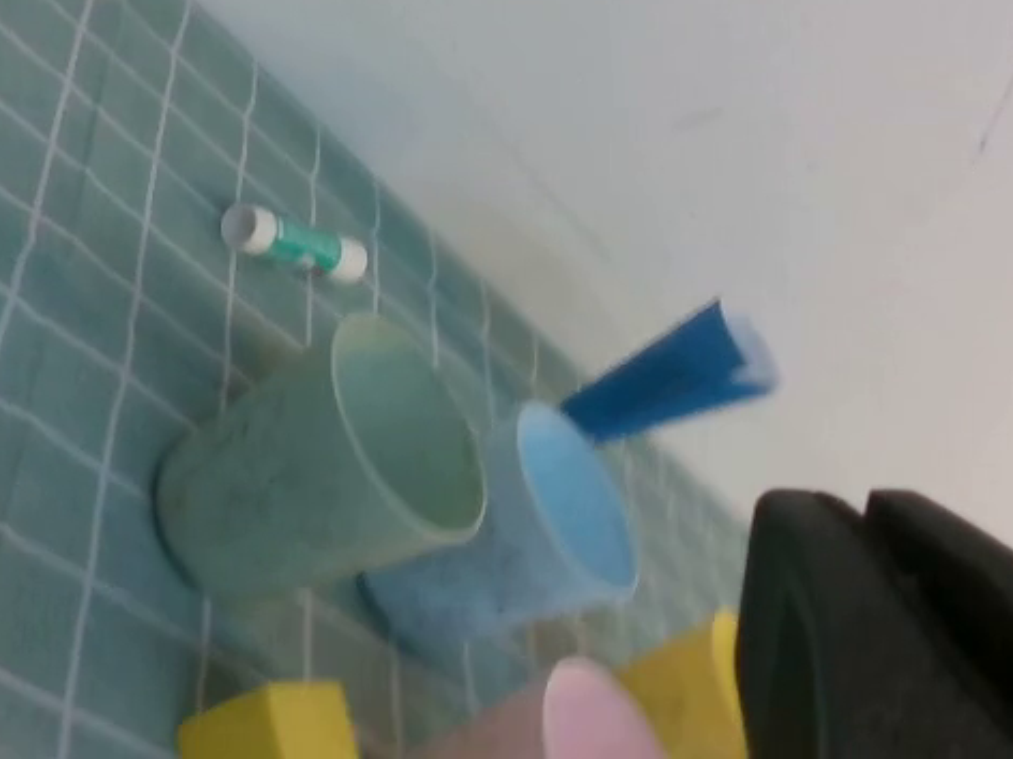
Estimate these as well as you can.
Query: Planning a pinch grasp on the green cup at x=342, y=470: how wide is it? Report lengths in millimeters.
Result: approximately 67 mm
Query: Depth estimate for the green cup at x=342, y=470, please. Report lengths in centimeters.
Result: approximately 36.8 cm
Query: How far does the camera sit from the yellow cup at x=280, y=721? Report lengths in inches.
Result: approximately 13.9 in
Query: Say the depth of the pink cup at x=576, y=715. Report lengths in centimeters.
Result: approximately 40.0 cm
